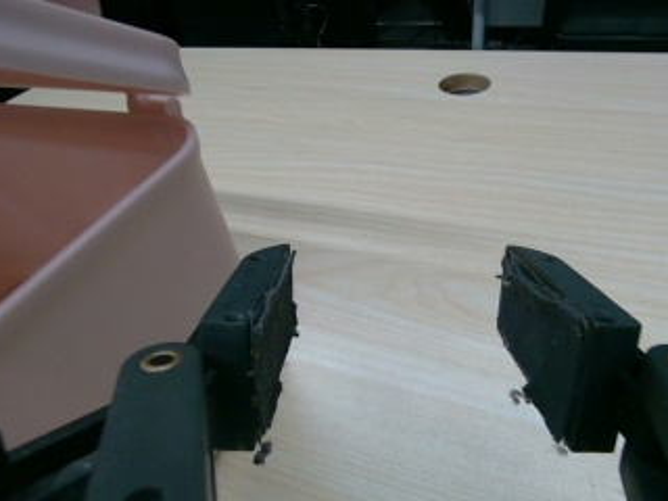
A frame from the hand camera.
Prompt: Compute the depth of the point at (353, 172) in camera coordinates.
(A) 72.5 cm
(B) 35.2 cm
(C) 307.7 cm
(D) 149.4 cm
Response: B

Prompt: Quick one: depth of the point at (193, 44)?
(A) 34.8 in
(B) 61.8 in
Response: B

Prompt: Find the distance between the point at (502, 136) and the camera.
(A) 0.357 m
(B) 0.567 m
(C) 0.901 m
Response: A

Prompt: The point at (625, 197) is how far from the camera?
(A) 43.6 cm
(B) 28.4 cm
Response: B

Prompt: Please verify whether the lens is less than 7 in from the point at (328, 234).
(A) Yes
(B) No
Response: B

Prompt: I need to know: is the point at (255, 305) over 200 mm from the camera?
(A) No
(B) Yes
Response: A

